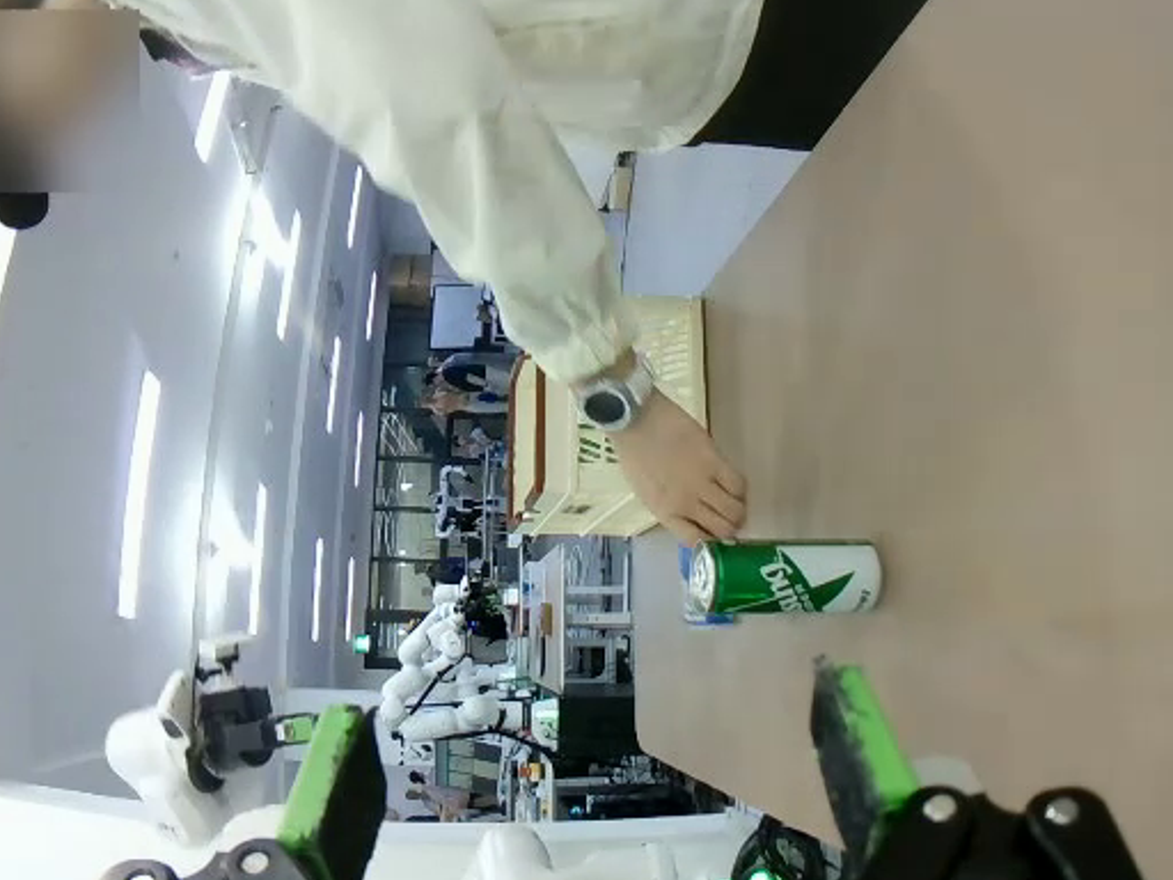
- To grasp the green can @ (786,576), what opening width is needed, in inches?
= 2.0
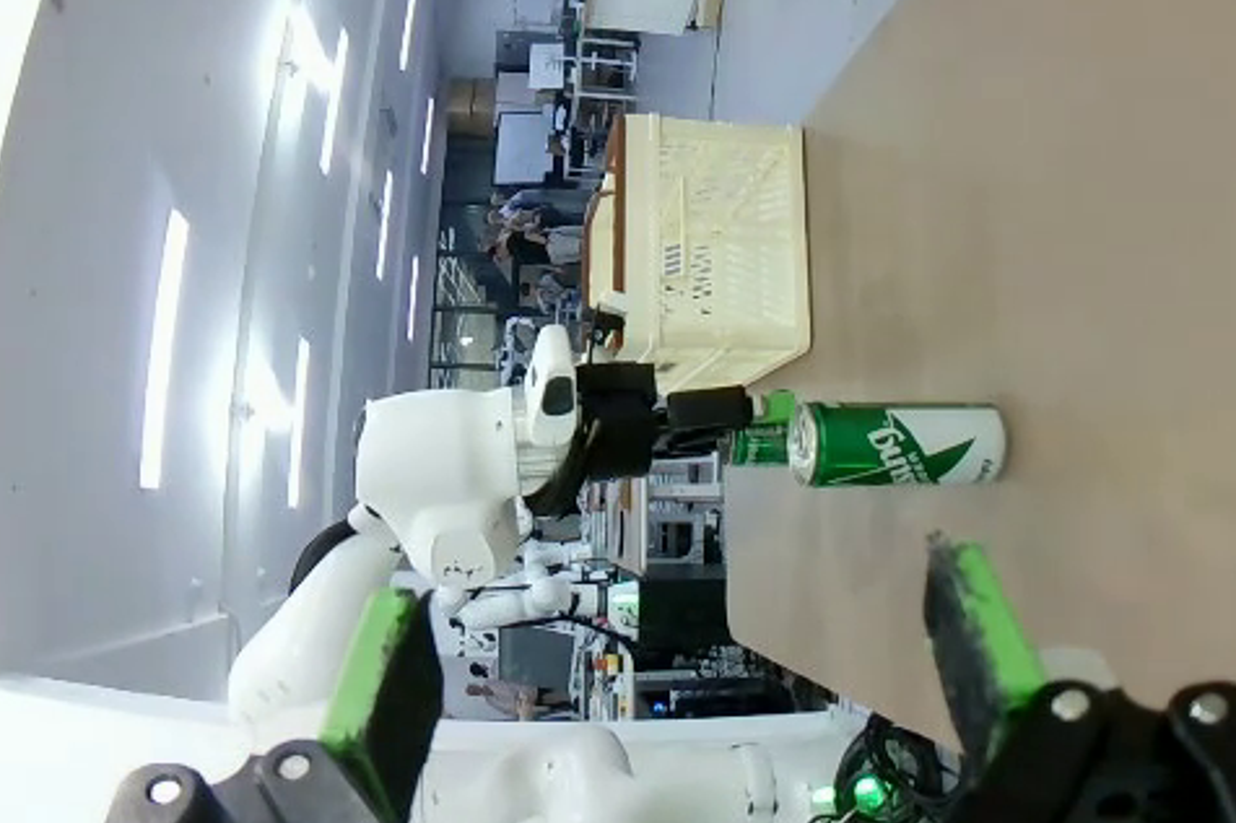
- To grasp the can @ (891,445), what opening width is needed, in inches?
= 1.9
